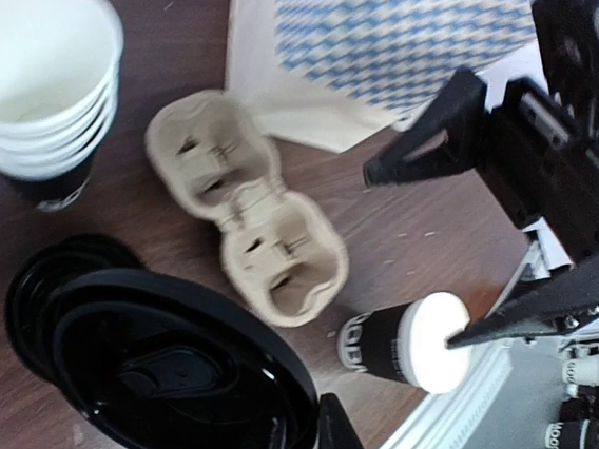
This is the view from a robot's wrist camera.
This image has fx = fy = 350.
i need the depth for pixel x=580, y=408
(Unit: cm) Close to 60.8 cm.
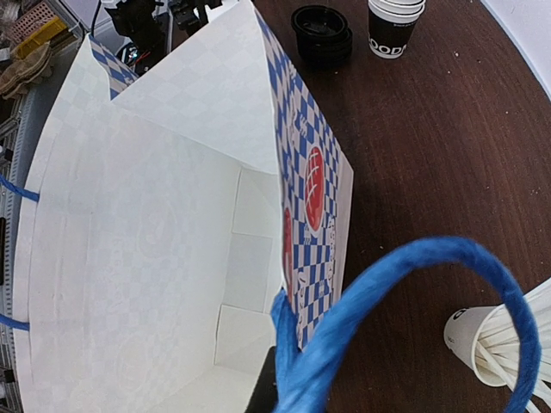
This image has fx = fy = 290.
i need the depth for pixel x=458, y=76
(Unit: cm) Close to 40.3 cm.
